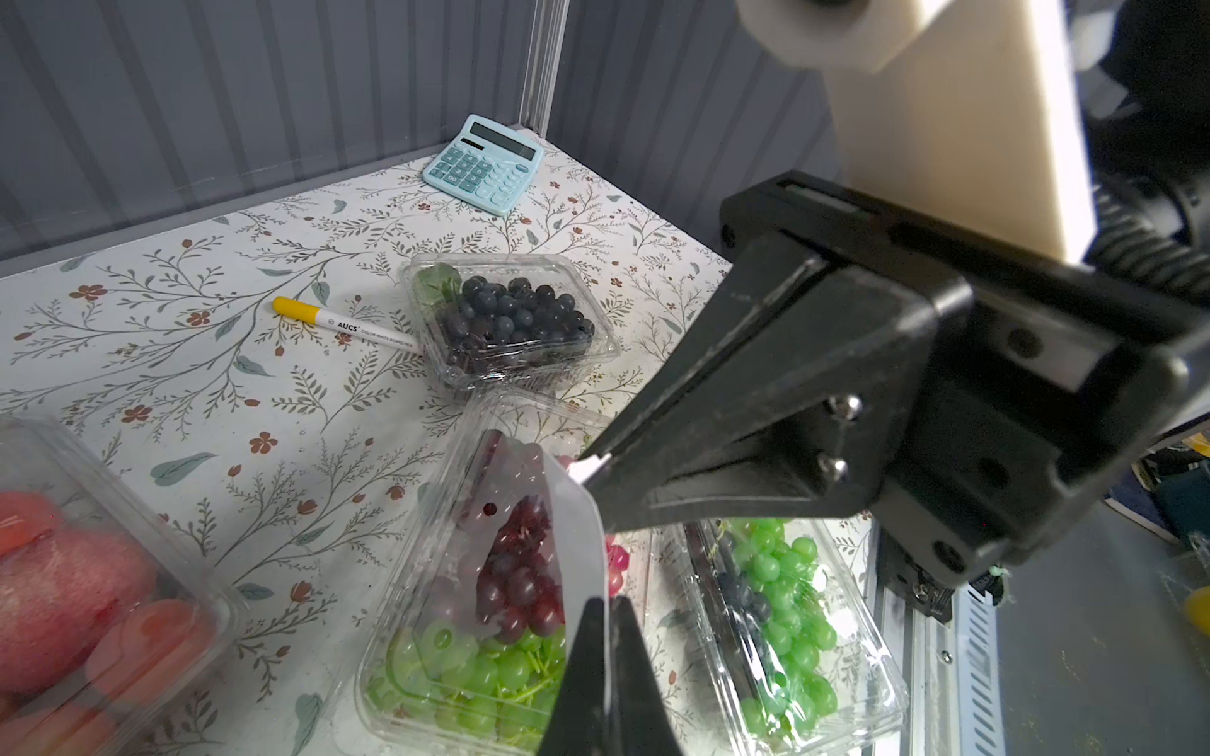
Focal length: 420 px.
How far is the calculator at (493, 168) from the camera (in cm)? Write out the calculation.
True span ≈ 12.1 cm
Opposite edges: (448, 145), (527, 185)
Span in the image = √((527 - 448)² + (185 - 145)²) = 89 px
Distance from the camera = focal length · true span / span in the image = 420 · 12.1 / 89 = 57.1 cm
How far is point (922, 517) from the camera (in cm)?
10.0
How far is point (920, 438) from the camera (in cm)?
9.9
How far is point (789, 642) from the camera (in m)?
0.296
